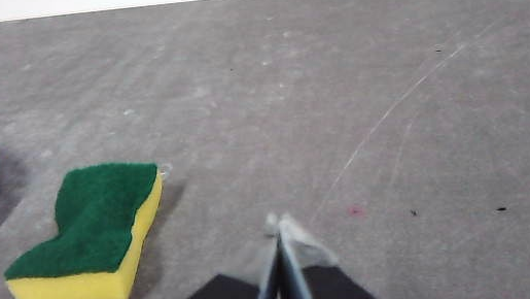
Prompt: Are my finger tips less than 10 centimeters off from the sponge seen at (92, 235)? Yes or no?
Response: no

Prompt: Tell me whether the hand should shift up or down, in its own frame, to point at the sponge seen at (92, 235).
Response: down

